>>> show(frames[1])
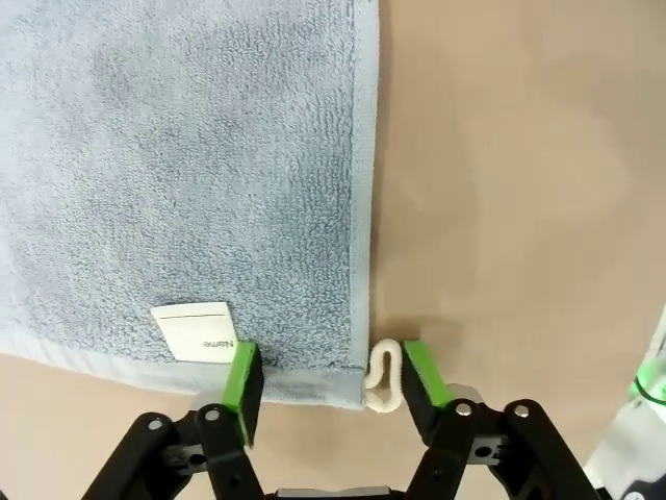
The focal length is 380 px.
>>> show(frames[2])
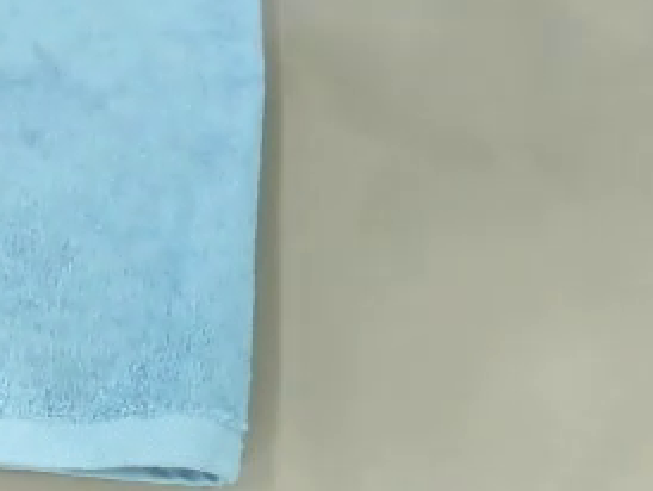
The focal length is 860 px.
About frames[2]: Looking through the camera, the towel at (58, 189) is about 13.9 in away.
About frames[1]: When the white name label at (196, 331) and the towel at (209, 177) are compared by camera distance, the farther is the white name label.
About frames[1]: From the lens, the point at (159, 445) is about 3.4 in away.
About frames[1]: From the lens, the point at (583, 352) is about 5.7 in away.
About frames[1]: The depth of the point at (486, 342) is 5.7 in.
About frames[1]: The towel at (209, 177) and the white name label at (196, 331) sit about 2.6 in from each other.
